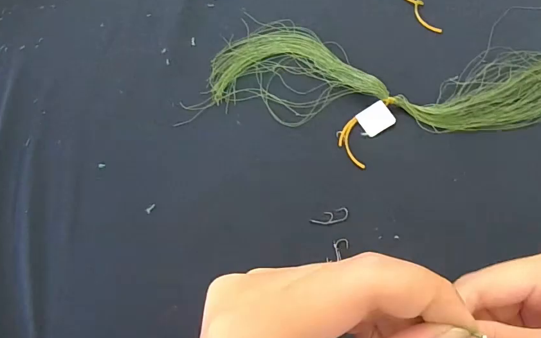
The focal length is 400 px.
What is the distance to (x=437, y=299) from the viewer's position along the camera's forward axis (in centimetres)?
9.4

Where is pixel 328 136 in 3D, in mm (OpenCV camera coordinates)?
(36, -20, 246)

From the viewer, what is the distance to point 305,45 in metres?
0.284

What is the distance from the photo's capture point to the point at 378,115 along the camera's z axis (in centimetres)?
24.1

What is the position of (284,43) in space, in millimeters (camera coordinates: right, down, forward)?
(5, -94, 290)

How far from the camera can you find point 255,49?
294mm

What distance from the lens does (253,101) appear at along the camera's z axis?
272mm

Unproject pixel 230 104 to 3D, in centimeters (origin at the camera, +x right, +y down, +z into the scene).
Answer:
(-3.0, -4.5, 27.7)

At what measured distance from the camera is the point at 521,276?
0.419 ft

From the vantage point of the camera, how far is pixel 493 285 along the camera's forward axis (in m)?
0.131

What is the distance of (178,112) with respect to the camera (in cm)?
28.1

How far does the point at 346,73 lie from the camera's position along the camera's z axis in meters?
0.261
